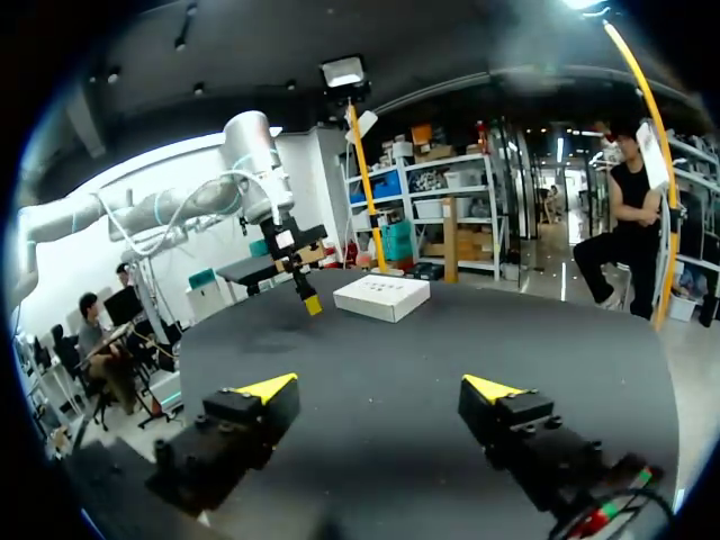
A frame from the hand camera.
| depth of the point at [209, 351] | 487 mm |
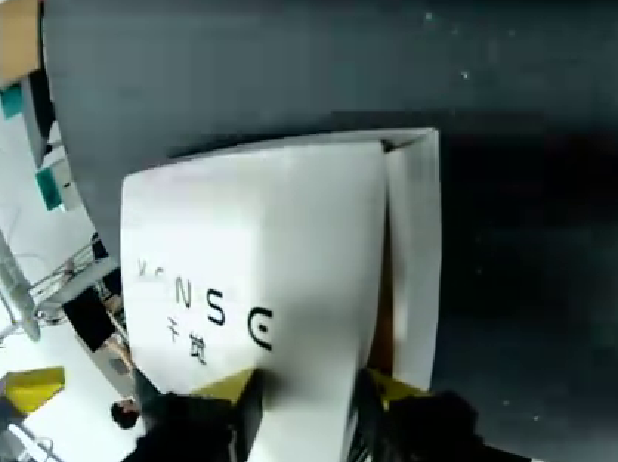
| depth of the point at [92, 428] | 2256 mm |
